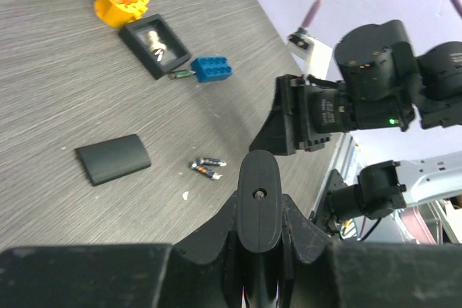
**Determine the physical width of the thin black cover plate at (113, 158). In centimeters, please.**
3.8 cm

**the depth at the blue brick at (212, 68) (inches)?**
17.0 in

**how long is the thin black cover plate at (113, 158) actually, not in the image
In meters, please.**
0.060 m

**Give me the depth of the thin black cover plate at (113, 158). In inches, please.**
11.2 in

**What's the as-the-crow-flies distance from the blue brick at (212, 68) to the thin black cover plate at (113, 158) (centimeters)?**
21.2 cm

